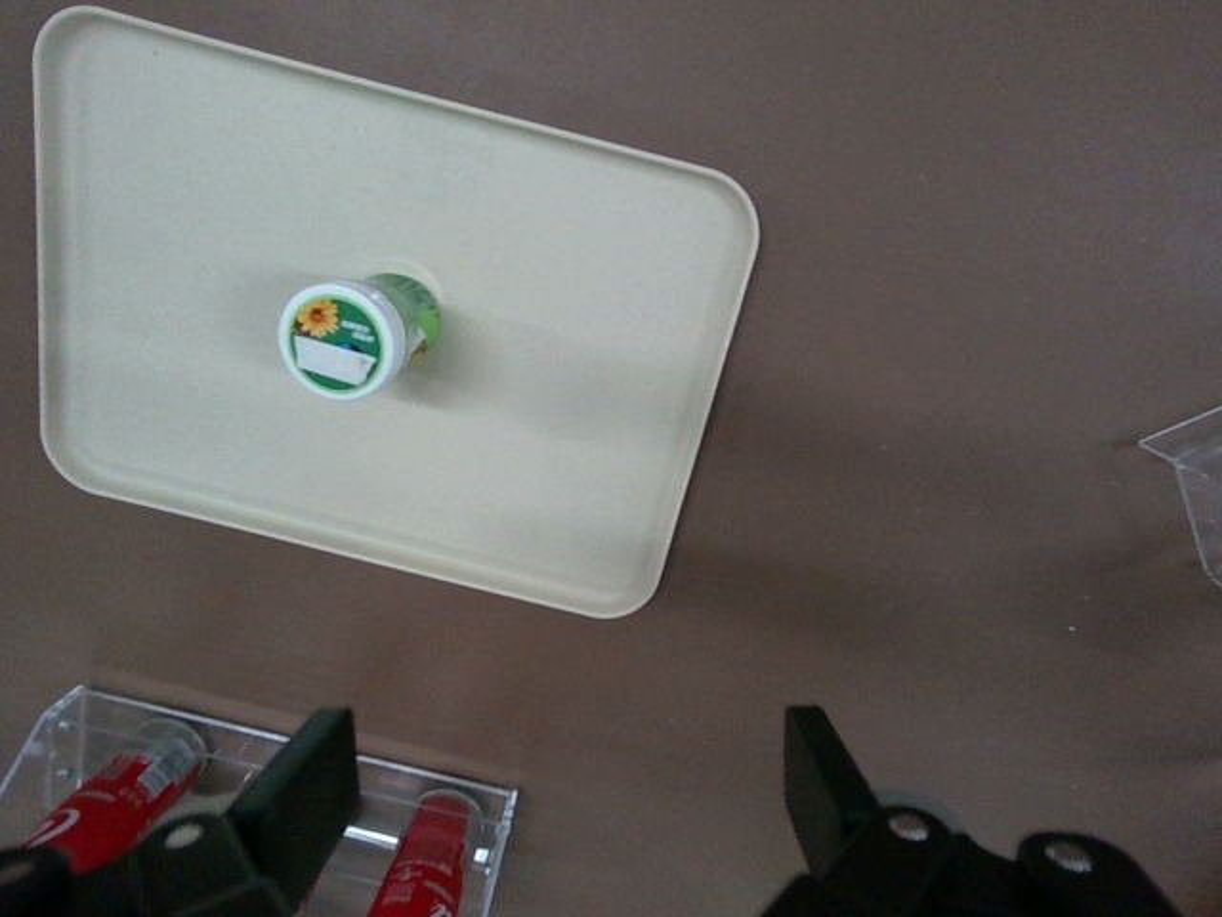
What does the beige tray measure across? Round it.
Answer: 27 centimeters
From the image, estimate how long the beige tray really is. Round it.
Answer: 39 centimeters
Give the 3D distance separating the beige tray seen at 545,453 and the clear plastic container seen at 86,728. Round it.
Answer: 39 centimeters
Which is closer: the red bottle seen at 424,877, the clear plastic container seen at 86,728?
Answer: the red bottle
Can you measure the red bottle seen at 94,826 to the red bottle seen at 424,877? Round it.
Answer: 19 centimeters
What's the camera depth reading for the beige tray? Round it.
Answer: 44 centimeters
